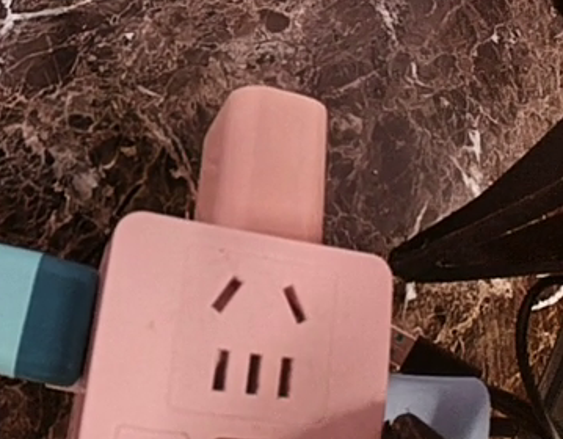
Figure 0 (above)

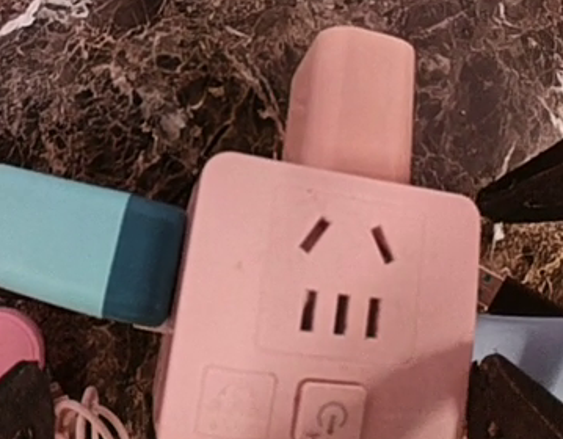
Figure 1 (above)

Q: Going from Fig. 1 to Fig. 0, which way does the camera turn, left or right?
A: right
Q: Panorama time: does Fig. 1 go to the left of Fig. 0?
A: yes
